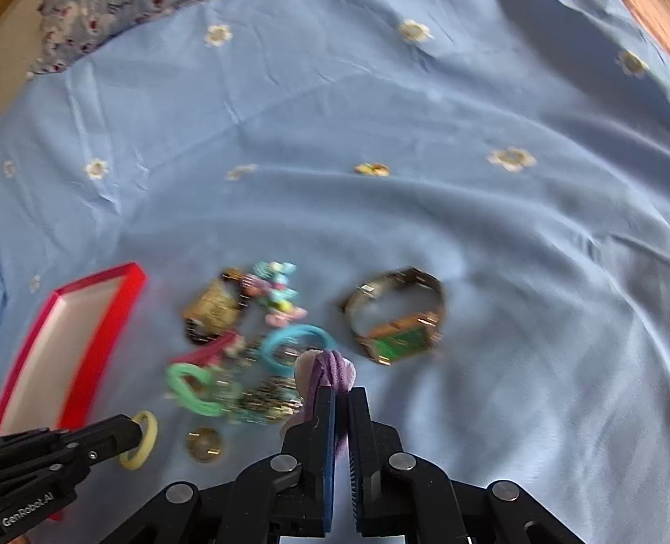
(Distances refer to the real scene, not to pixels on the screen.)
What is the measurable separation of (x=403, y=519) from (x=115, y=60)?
2.478 feet

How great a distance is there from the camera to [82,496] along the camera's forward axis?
0.153 meters

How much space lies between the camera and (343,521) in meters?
0.112

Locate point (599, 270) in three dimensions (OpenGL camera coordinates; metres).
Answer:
(0.161, 0.006, -0.160)

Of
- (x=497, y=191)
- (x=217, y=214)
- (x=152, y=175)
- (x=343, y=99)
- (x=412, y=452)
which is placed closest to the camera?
(x=412, y=452)

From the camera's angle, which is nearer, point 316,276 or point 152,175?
point 316,276

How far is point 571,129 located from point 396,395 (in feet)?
1.264

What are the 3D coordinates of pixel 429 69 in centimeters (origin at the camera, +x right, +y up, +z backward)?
(13.1, 29.0, -40.3)

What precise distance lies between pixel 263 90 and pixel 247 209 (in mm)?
255

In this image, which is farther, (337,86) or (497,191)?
(337,86)

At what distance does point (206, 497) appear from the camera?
65 mm

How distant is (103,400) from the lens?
226 millimetres

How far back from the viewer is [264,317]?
235mm

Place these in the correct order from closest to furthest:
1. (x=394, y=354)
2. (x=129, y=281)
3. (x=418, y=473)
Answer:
1. (x=418, y=473)
2. (x=394, y=354)
3. (x=129, y=281)

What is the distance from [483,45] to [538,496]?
0.532m

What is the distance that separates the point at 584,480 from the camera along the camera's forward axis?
0.294 feet

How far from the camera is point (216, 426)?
17.6cm

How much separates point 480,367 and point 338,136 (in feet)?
1.126

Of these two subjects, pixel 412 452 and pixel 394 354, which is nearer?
pixel 412 452

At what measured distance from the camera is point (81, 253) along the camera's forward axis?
523mm

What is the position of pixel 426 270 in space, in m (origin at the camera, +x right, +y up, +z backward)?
(0.058, 0.002, -0.210)

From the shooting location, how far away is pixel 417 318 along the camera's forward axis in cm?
16.6

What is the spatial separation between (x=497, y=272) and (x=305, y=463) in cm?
16.2
